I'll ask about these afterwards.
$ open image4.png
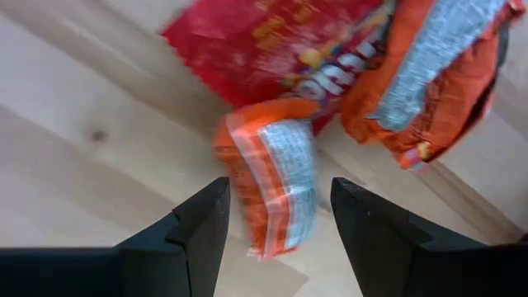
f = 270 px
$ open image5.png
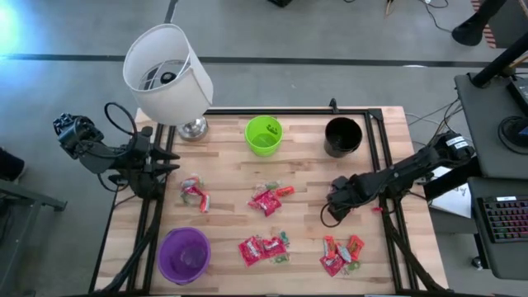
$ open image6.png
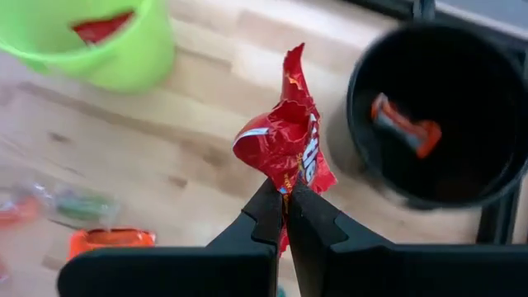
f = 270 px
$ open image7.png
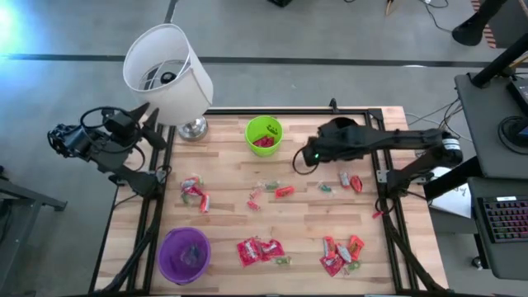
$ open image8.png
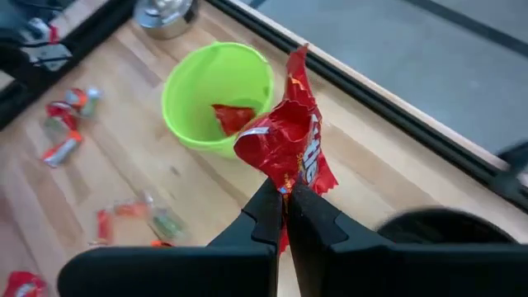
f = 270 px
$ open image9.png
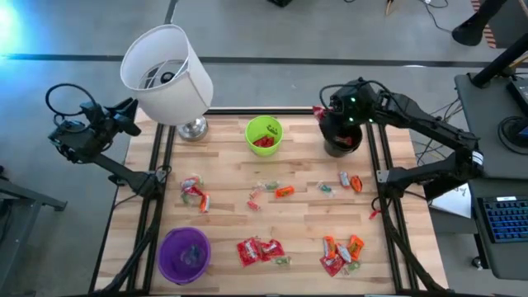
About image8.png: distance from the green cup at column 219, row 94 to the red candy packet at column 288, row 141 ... 35.6 cm
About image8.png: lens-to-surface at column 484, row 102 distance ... 117.5 cm
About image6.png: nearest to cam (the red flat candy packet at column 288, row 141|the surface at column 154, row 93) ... the red flat candy packet at column 288, row 141
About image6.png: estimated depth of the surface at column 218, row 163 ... 29.9 cm
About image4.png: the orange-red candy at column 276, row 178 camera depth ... 9.6 cm
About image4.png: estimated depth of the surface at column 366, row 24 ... 7.8 cm
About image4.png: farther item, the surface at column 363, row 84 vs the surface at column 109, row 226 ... the surface at column 109, row 226
